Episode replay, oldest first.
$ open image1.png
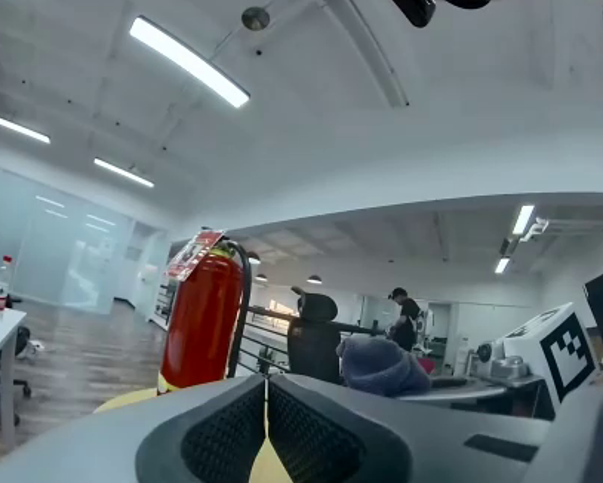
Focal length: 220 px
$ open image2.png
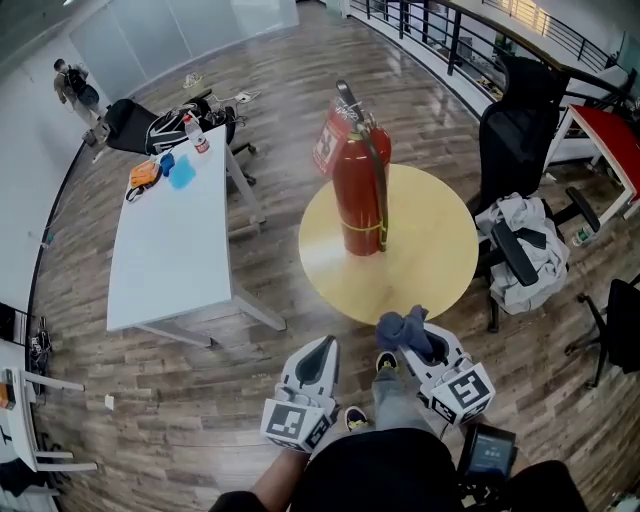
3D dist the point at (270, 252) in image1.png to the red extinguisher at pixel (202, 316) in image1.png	5.5m
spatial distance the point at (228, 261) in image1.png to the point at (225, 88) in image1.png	2.1m
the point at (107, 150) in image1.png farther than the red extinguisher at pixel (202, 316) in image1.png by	3.4m
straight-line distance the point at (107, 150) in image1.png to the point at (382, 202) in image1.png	5.5m
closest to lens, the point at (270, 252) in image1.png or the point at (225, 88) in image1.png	the point at (225, 88) in image1.png
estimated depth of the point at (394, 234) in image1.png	5.2m
